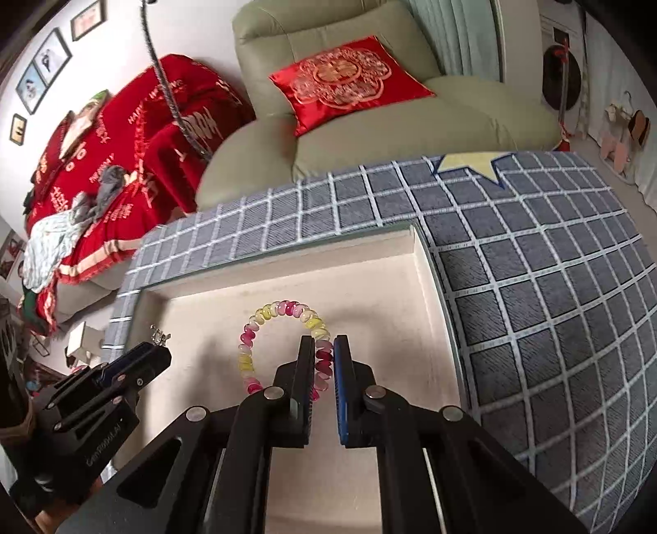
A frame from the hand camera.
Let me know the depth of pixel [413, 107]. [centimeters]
The range from the camera to pixel [413, 107] is 49.5 cm.
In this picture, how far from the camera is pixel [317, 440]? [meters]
The depth of pixel [317, 440] is 0.141 m.
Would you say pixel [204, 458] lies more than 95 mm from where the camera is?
no
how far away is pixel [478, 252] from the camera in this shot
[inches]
Looking through the camera, pixel [478, 252] is about 7.1 in away.
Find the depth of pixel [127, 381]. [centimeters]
Pixel [127, 381] has a depth from the camera of 11.3 cm.
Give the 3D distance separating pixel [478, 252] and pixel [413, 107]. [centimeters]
The distance separating pixel [478, 252] and pixel [413, 107] is roughly 52.7 cm.
